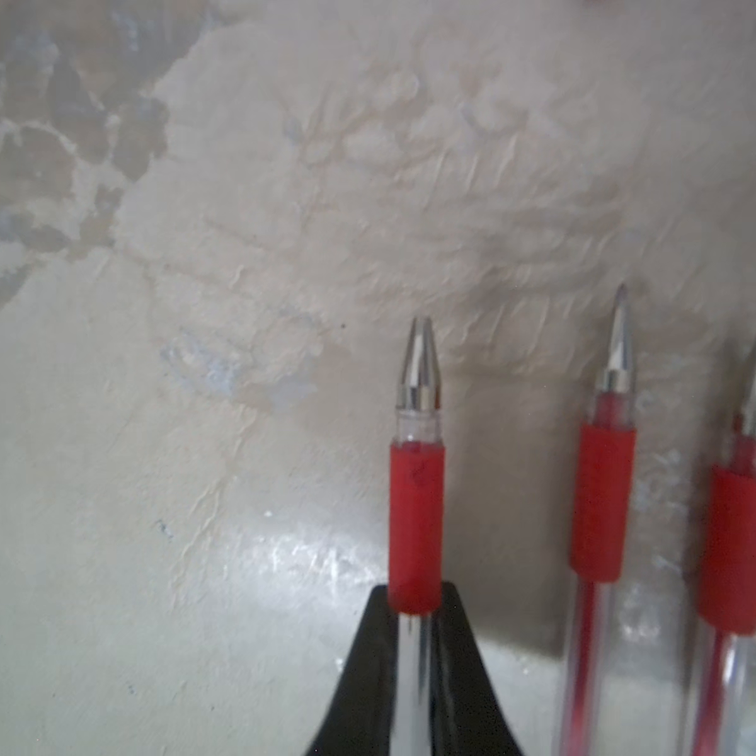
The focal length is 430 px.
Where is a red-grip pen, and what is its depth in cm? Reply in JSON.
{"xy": [605, 434], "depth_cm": 8.5}
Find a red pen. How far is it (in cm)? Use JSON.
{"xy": [744, 492], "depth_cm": 7.9}
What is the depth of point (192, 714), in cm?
12.8
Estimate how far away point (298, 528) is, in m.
0.11
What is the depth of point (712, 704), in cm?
9.3
